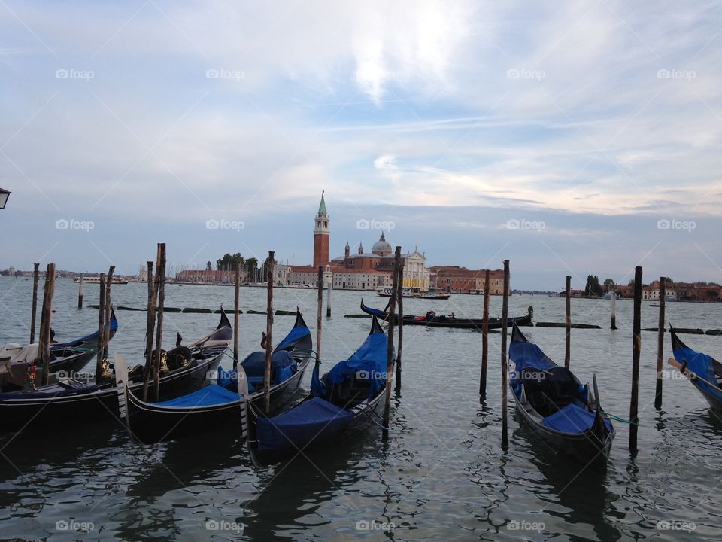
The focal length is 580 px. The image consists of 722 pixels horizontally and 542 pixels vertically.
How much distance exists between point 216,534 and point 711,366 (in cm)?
783

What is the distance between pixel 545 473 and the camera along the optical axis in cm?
586

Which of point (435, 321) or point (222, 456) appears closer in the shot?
point (222, 456)

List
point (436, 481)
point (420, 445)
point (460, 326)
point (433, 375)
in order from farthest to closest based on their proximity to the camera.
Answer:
point (460, 326), point (433, 375), point (420, 445), point (436, 481)

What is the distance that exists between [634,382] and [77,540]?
5671 millimetres

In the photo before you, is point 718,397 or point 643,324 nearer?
point 718,397

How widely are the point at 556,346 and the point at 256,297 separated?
41716 mm

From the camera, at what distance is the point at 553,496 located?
5.29 m

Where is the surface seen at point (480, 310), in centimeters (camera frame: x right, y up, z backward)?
(966, -318, -4703)

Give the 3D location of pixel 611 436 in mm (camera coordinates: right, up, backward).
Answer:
(2490, -1651, -5812)

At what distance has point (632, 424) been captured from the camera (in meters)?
6.52

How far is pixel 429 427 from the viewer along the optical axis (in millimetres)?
7605

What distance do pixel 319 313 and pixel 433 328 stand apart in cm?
1511

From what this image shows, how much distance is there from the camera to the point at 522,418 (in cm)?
750

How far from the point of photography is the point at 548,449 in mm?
6426

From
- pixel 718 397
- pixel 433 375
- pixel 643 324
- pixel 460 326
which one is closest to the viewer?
pixel 718 397

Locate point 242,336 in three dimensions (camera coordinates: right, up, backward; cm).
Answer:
(-392, -215, -1933)

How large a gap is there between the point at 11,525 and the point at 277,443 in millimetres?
2227

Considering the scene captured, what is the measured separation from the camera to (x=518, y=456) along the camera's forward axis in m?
6.45

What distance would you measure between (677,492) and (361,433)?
10.8 ft

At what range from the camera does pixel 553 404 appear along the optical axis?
766 cm

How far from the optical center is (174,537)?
4.31 m

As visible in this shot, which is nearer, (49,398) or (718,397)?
(49,398)
